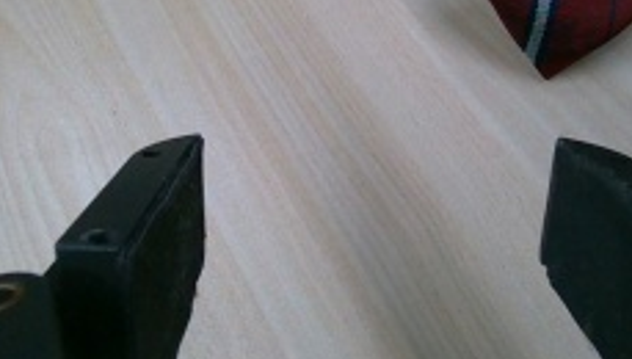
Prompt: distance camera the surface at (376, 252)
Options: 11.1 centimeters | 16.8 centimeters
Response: 16.8 centimeters

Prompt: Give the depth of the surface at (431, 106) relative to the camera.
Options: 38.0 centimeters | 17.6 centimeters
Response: 17.6 centimeters

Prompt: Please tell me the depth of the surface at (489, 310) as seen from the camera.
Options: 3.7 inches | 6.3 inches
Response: 6.3 inches

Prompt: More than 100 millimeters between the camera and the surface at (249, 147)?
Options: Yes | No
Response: Yes

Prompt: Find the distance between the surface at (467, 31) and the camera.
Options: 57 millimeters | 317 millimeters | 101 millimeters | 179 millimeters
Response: 179 millimeters

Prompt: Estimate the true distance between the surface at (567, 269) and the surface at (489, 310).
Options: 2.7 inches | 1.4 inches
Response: 2.7 inches

